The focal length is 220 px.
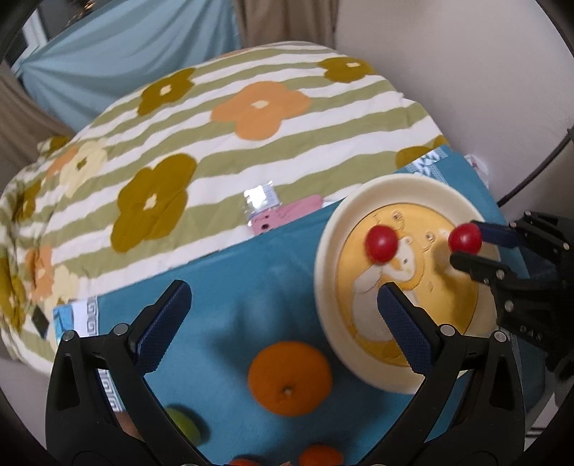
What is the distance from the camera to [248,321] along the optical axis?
17.5cm

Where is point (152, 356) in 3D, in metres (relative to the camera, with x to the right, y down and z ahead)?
(-0.052, 0.054, 0.062)

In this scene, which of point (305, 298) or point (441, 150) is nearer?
point (305, 298)

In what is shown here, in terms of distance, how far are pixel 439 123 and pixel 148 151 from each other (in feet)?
3.357

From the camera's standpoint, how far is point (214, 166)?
491mm

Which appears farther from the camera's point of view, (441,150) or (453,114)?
(453,114)

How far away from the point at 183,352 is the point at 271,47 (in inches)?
41.85

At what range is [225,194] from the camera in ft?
1.488

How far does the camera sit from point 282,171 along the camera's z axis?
48.5cm

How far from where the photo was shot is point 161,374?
0.149 metres

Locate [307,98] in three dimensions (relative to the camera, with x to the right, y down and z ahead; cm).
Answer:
(6.8, -36.2, 59.1)

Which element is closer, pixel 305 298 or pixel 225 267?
pixel 305 298

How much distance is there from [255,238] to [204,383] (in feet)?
0.500

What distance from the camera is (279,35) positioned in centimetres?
89.4

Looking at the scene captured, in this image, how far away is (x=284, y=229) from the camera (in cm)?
22.0

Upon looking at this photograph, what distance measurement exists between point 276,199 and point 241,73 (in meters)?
0.565

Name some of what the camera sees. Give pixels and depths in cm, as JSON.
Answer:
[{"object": "large orange", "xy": [288, 377], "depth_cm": 11.3}, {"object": "foil packet", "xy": [260, 197], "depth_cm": 44.5}, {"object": "blue cloth", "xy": [215, 286], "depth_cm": 19.3}, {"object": "plate", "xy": [334, 222], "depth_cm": 17.3}, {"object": "pink phone", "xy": [283, 215], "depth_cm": 42.2}]

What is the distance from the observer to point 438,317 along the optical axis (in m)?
0.154
